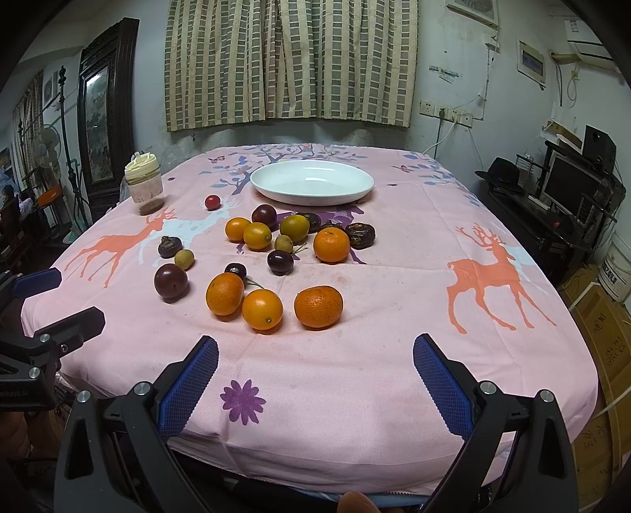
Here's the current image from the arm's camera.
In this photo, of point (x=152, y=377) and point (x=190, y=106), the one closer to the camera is point (x=152, y=377).
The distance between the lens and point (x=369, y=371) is 17.5 cm.
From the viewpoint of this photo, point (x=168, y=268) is 23.3 cm away.
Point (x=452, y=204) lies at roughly 45.7 cm from the camera.
